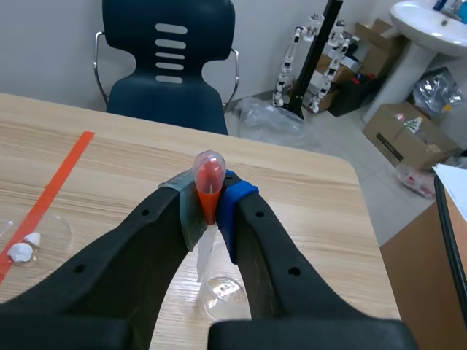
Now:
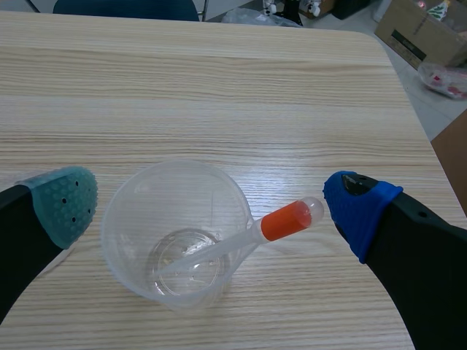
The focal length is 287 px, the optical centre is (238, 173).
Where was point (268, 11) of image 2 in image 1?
[276, 102]
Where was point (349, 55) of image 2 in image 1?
[332, 174]
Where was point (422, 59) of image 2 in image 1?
[400, 160]
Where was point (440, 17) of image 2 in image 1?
[415, 129]
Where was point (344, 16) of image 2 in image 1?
[338, 114]
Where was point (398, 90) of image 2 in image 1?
[361, 203]
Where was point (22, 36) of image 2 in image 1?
[124, 133]
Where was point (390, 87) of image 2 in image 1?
[356, 200]
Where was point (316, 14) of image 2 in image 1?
[315, 111]
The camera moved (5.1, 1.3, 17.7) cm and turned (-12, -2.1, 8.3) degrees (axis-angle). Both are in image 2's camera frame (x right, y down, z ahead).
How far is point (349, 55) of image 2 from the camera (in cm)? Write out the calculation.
Same point in image 1: (332, 174)
Lens distortion: small
Without the rotation = (332, 174) rotated by (12, 2.1, -8.3) degrees = (341, 98)
Shift in y = 98 − 55 = 43 px
Pixels from centre = 98 − 173 = -75 px
Depth = (focal length × move down − pixels from centre × move ahead) ÷ shift = (287 × 1.3 − (-75) × 17.7) ÷ 43 = (373.1 − (-1327.5)) ÷ 43 = 1700.6 ÷ 43 = 39.5 cm
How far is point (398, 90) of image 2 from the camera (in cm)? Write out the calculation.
Same point in image 1: (361, 203)
Lens distortion: small
Without the rotation = (361, 203) rotated by (12, 2.1, -8.3) degrees = (373, 124)
Shift in y = 124 − 90 = 34 px
Pixels from centre = 124 − 173 = -49 px
Depth = (focal length × move down − pixels from centre × move ahead) ÷ shift = (287 × 1.3 − (-49) × 17.7) ÷ 34 = (373.1 − (-867.3)) ÷ 34 = 1240.4 ÷ 34 = 36.5 cm
